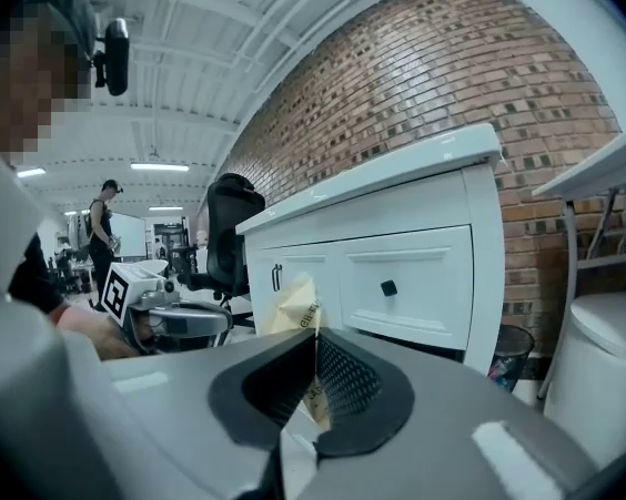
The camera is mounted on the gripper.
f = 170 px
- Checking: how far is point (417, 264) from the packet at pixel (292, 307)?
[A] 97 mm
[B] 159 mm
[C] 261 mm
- [C]
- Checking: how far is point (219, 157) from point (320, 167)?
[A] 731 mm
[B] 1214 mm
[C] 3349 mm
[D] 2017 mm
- [C]
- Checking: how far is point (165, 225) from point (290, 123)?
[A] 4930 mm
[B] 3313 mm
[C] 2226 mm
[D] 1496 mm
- [A]
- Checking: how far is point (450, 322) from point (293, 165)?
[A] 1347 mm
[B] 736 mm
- [A]
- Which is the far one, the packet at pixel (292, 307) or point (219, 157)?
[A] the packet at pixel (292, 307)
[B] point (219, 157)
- [B]
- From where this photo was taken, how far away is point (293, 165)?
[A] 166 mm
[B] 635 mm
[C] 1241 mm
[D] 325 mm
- [C]
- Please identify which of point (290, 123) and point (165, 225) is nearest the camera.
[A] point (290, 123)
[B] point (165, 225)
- [A]
